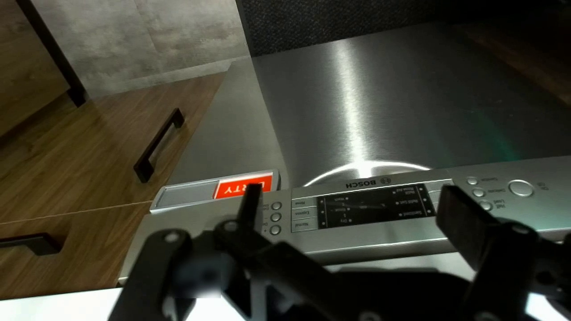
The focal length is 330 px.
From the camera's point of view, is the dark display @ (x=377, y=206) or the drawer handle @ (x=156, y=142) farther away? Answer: the drawer handle
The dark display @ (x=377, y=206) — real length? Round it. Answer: approx. 5 in
